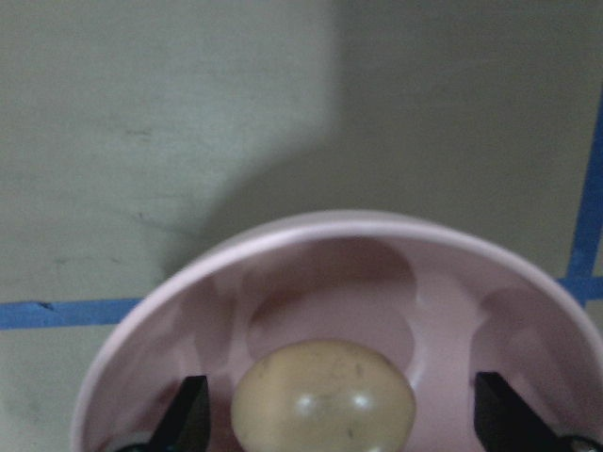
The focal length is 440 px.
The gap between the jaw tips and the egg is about 1.6 inches.
